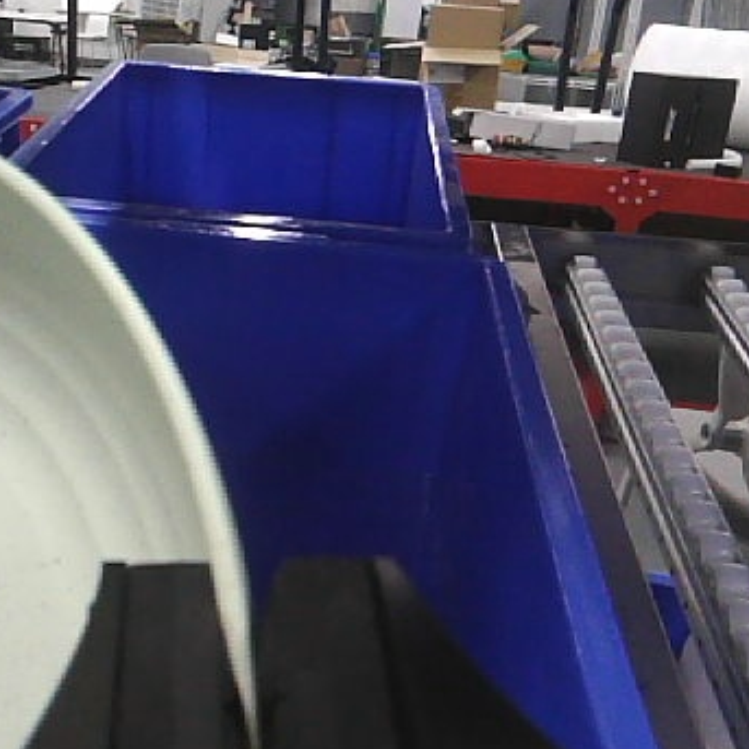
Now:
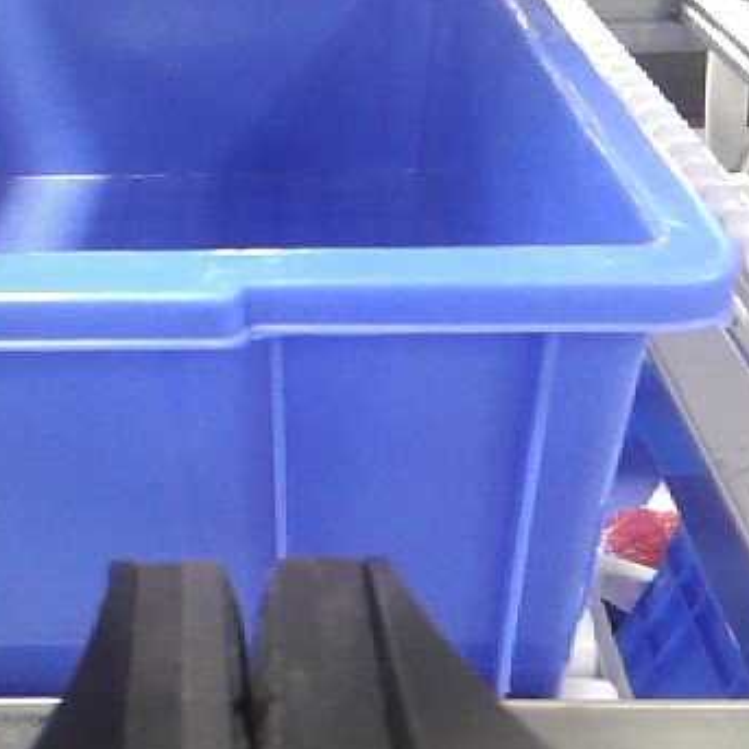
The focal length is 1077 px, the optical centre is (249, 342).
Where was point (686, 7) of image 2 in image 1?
[705, 296]
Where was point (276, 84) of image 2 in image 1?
[312, 388]
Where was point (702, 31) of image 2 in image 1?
[717, 323]
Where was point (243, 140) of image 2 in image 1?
[276, 431]
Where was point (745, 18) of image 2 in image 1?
out of view
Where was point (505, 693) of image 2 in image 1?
out of view
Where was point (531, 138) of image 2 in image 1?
[529, 588]
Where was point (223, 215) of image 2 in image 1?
[250, 507]
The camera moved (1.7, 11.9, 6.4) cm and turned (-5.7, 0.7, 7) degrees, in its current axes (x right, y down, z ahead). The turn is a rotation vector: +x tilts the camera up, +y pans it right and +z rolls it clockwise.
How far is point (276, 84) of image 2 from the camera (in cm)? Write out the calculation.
In image 1: (312, 388)
Lens distortion: small
Corrected for the turn = (312, 388) rotated by (5.7, -0.7, -7) degrees = (297, 274)
Parallax in y = 274 - 84 = 190 px
Pixels from centre = 274 - 342 = -68 px
Depth = (focal length × move down - pixels from centre × move ahead) / parallax = (1077 × 11.9 - (-68) × 6.4) / 190 = (12816.3 - (-435.2)) / 190 = 13251.5 / 190 = 69.7 cm
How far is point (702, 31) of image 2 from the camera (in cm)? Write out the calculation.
In image 1: (717, 323)
Lens distortion: small
Corrected for the turn = (717, 323) rotated by (5.7, -0.7, -7) degrees = (693, 159)
Parallax in y = 159 - 31 = 128 px
Pixels from centre = 159 - 342 = -183 px
Depth = (focal length × move down - pixels from centre × move ahead) / parallax = (1077 × 11.9 - (-183) × 6.4) / 128 = (12816.3 - (-1171.2)) / 128 = 13987.5 / 128 = 109.3 cm
